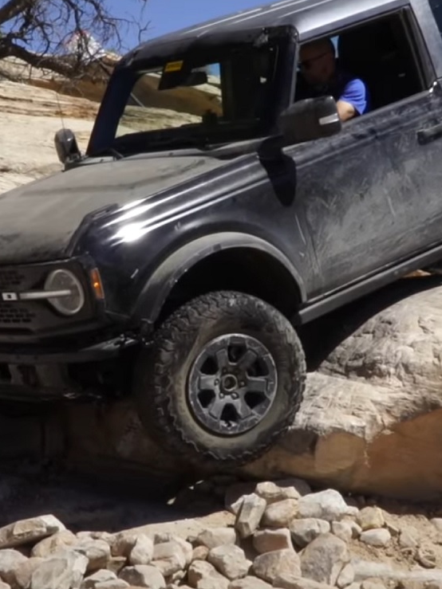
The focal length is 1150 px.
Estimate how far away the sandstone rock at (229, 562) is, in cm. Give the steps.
Edge pixels: (215, 546), (245, 575)
True span ~ 17.7 cm
Span in the image = sqrt((245 - 215)**2 + (575 - 546)**2) = 42 px
Depth = focal length * true span / span in the image = 1150 * 17.7 / 42 = 484.6 cm
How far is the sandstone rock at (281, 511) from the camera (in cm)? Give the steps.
Edge pixels: (263, 513), (297, 513)
True span ~ 15.2 cm
Span in the image = 297 - 263 = 34 px
Depth = focal length * true span / span in the image = 1150 * 15.2 / 34 = 514.1 cm
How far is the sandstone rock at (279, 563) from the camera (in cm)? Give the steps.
Edge pixels: (250, 570), (300, 560)
True span ~ 21.5 cm
Span in the image = sqrt((300 - 250)**2 + (570 - 560)**2) = 51 px
Depth = focal length * true span / span in the image = 1150 * 21.5 / 51 = 484.8 cm
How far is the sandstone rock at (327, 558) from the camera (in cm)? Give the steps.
Edge pixels: (328, 532), (328, 584)
True span ~ 22.2 cm
Span in the image = 584 - 532 = 52 px
Depth = focal length * true span / span in the image = 1150 * 22.2 / 52 = 491.0 cm
